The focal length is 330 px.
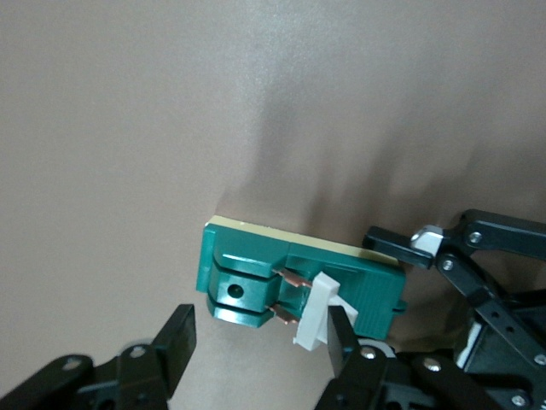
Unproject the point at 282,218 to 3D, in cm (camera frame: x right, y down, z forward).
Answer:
(0.5, 0.7, 20.8)

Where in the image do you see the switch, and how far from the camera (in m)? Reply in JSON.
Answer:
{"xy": [256, 273], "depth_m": 0.172}

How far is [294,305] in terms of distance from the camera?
0.622 ft

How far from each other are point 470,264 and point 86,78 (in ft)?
0.80

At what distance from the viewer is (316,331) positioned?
16.3 cm

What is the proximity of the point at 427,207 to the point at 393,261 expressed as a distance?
3.8 centimetres

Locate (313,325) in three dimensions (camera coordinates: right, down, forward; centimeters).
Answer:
(1.9, 5.9, 16.4)

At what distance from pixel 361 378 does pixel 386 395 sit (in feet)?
0.04

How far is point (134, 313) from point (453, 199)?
0.750ft

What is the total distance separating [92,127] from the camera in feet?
0.69

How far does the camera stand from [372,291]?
0.600 feet

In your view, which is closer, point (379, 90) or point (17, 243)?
point (379, 90)

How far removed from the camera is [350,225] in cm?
20.4

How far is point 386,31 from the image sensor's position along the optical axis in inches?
6.87

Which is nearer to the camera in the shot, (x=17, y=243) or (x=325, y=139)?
(x=325, y=139)

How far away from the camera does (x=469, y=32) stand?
17.0cm

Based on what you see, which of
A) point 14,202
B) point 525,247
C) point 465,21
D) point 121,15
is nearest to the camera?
point 525,247

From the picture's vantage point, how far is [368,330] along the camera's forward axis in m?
0.19
